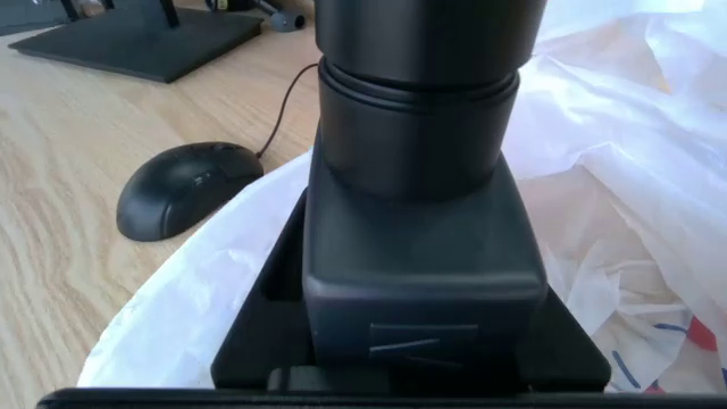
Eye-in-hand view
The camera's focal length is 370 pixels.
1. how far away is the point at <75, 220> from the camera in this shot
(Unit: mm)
228 mm
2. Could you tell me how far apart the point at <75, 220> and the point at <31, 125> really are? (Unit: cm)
15.3 cm
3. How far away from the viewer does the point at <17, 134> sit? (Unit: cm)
30.1 cm
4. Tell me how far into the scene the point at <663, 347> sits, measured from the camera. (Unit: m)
0.145 m
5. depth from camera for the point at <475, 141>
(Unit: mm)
63 mm
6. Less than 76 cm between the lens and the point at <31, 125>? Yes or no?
Yes
